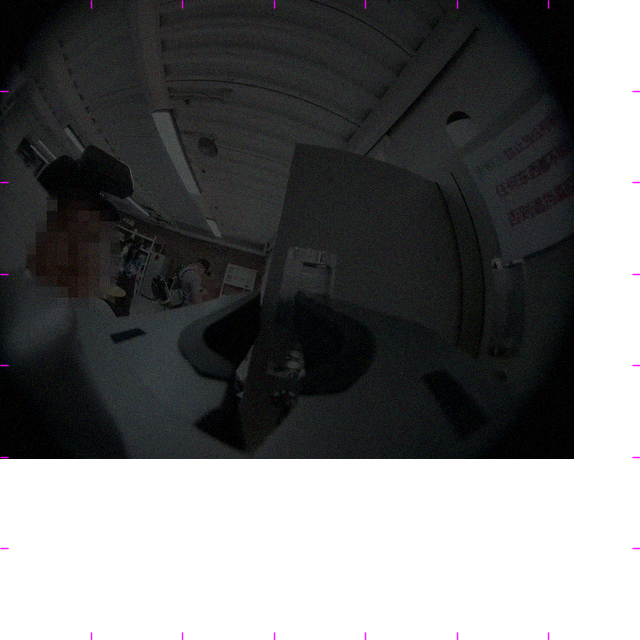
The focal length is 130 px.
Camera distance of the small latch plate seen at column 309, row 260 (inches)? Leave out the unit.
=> 4.3
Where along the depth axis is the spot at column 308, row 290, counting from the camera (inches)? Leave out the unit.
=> 4.1
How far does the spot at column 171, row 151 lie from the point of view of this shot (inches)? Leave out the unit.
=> 39.6
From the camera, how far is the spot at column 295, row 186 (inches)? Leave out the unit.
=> 5.0
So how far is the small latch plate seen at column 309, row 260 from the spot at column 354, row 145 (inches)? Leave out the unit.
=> 51.4
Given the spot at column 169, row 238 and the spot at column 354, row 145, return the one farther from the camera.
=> spot at column 169, row 238
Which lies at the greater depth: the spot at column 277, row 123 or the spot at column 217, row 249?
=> spot at column 217, row 249
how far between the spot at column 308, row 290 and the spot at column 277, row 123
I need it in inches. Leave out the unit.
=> 55.4
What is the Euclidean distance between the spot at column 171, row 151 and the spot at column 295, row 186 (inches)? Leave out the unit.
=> 62.1
